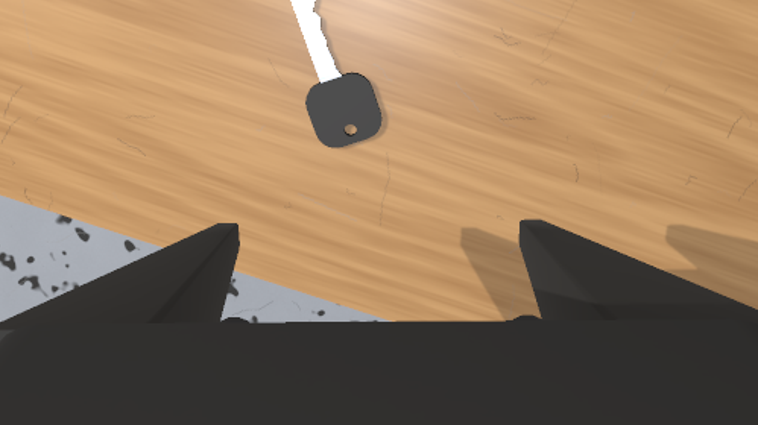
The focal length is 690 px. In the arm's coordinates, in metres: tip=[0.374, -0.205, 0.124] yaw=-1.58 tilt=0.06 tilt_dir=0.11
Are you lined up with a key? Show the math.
Key: at (334, 87)
Going straight down, the gripper lands at: (378, 133)
Gap right in the picture ≈ -0.013 m
Gap up in the picture ≈ 0.016 m
Picture right, in the arm's axes = (cos(yaw), sin(yaw)) = (cos(-1.58), sin(-1.58)) = (-0.009, -1.000)
Picture up, in the arm's axes = (-sin(yaw), cos(yaw)) = (1.000, -0.009)
Move = gap right × picture right + gap up × picture up = -0.013 × (-0.009, -1.000) + 0.016 × (1.000, -0.009) = (0.016, 0.013) m
New position = tip + move = (0.374, -0.205) + (0.016, 0.013) = (0.390, -0.192) m
Length of the move = √(0.016² + 0.013²) = 0.021 m
Lined up (within 0.02 m)? 0.021 ≥ 0.02, so no
